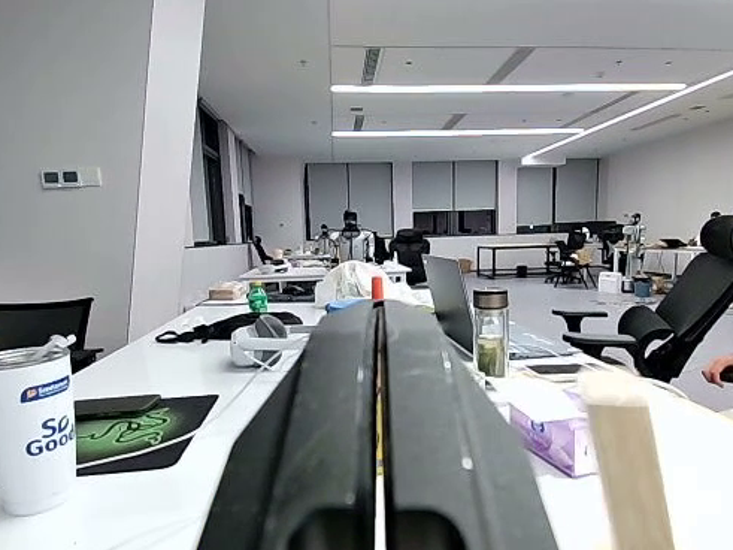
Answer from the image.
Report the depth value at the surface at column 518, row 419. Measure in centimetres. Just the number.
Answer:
61.2
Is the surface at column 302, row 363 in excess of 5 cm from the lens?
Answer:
Yes.
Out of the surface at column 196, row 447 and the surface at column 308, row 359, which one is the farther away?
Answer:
surface at column 196, row 447
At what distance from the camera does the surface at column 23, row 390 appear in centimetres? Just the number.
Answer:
47.2
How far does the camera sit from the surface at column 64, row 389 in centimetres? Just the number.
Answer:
50.9
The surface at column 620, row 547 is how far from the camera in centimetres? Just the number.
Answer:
15.9
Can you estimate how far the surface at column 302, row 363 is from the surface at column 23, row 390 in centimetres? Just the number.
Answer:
53.7
